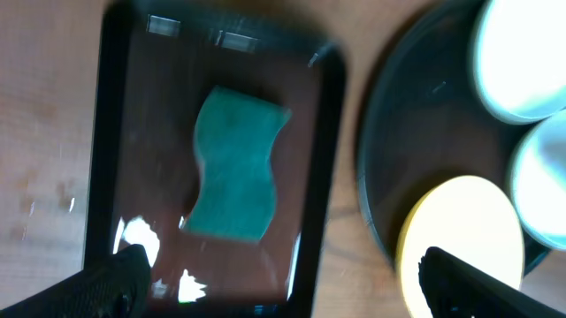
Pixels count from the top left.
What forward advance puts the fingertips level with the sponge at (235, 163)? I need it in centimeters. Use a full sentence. Only counting the approach direction, the sponge at (235, 163) is forward of the fingertip plane by 14.0 cm.
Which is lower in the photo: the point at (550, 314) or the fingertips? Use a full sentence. The point at (550, 314) is lower in the photo.
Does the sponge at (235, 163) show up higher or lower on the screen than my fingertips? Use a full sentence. In the shot, the sponge at (235, 163) appears higher than the fingertips.
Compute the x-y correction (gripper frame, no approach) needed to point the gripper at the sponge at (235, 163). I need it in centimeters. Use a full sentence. The in-plane displacement from the gripper axis to the sponge at (235, 163) amounts to 4.0 cm to the left and 3.5 cm down.
